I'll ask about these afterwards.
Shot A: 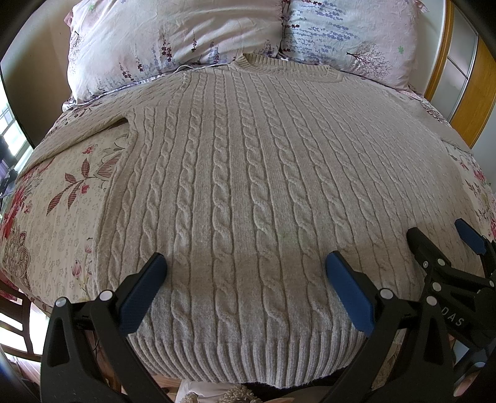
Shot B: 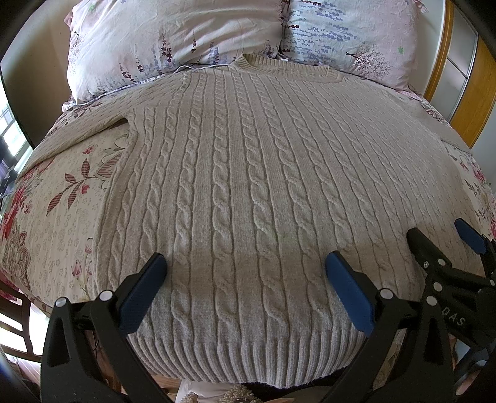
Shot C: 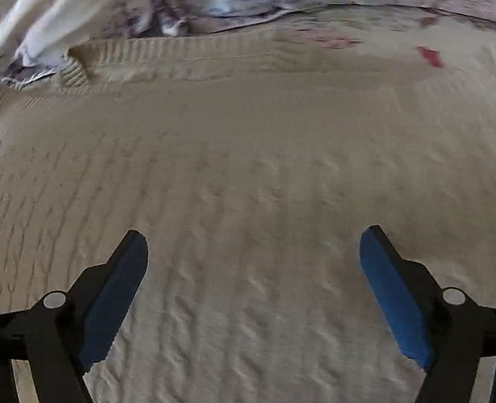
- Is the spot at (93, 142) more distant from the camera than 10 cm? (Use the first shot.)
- yes
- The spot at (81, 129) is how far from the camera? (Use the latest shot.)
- 21.2 cm
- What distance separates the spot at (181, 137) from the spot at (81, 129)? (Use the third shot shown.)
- 8.6 cm
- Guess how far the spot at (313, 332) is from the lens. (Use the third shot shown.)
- 13.2 cm
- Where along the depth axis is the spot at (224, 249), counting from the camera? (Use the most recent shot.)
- 15.7 cm
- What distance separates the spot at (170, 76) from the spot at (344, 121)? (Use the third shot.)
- 12.9 cm
